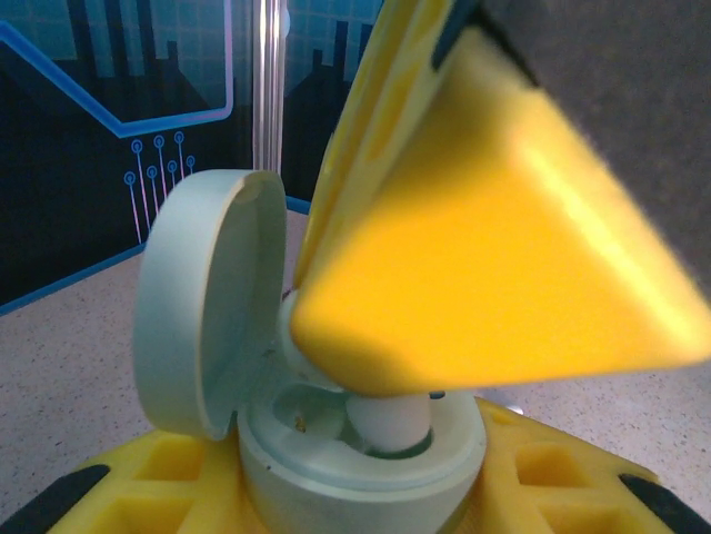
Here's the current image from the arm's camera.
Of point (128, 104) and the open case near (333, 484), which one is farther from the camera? point (128, 104)
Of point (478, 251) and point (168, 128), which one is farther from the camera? point (168, 128)
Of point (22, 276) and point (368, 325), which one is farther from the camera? point (22, 276)
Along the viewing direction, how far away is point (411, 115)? 3.3 cm
